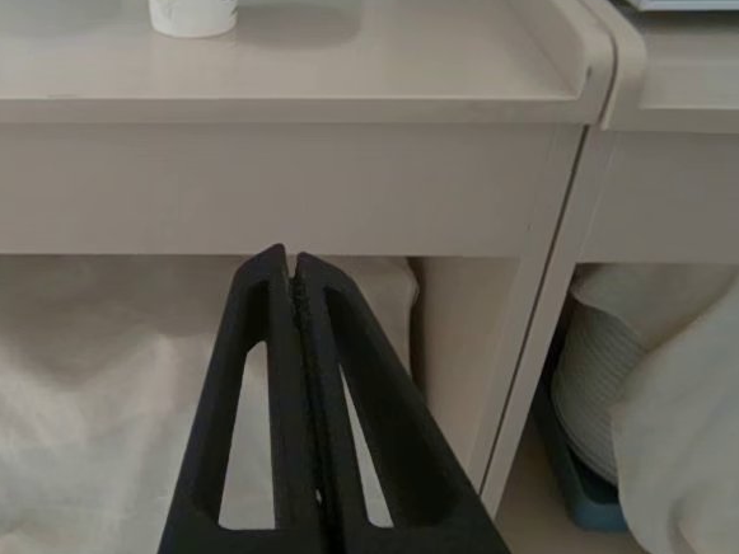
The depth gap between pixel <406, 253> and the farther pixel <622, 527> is 0.323 m.
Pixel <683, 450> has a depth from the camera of 0.755 m.
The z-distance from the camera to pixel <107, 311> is 0.705 m.
